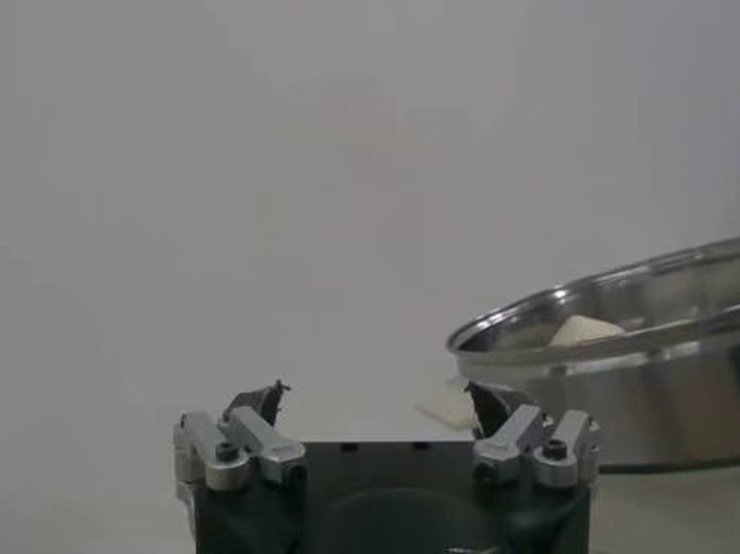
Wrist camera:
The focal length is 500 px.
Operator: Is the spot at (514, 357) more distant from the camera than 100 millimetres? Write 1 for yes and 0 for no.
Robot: 1
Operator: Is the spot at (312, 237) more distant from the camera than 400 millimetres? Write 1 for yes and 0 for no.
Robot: 1
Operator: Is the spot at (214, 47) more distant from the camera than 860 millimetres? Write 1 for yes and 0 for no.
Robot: 0
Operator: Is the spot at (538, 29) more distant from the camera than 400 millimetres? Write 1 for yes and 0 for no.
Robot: 1
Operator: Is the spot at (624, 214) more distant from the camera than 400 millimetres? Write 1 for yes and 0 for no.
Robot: 1
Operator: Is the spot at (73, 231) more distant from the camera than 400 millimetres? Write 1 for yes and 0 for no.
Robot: 1
